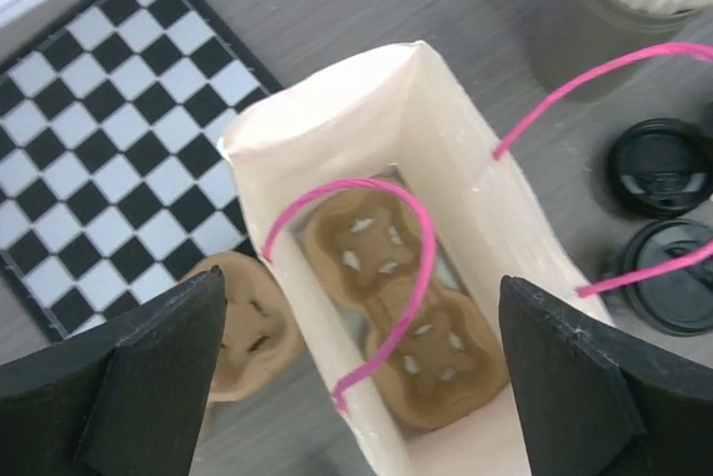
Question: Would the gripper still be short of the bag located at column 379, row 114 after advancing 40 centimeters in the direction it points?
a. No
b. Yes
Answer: a

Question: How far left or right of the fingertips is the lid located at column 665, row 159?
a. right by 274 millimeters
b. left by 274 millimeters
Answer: a

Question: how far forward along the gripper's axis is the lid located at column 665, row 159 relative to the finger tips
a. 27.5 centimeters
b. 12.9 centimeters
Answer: a

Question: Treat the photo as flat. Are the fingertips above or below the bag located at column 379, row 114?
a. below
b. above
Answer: a

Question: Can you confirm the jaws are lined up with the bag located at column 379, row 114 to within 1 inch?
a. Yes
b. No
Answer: b

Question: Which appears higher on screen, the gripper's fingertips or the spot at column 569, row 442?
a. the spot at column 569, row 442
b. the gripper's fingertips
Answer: b

